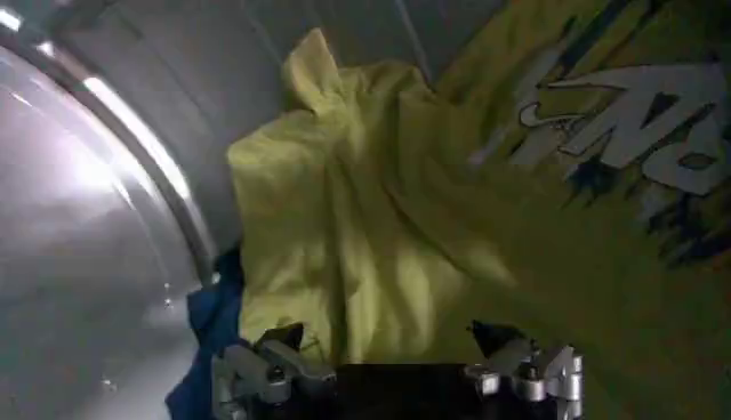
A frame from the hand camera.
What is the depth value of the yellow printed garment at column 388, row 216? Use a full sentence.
The yellow printed garment at column 388, row 216 appears at a camera distance of 408 mm.
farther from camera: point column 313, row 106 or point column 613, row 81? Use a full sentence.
Ranking point column 313, row 106 and point column 613, row 81 by depth, the farther comes out as point column 313, row 106.
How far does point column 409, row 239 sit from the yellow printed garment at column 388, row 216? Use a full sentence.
The straight-line distance between the yellow printed garment at column 388, row 216 and point column 409, row 239 is 33 mm.
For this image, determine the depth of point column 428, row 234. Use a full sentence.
The camera sees point column 428, row 234 at a depth of 381 mm.
